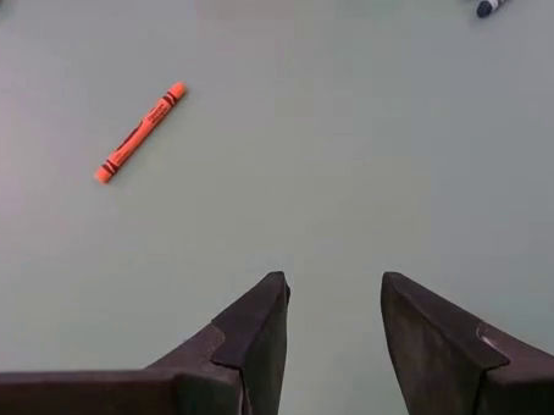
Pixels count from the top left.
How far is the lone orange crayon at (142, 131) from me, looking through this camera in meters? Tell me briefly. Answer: 0.263 metres from the camera.
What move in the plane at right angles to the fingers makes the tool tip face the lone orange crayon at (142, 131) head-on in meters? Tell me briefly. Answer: Correction is 0.114 metres left and 0.024 metres up.
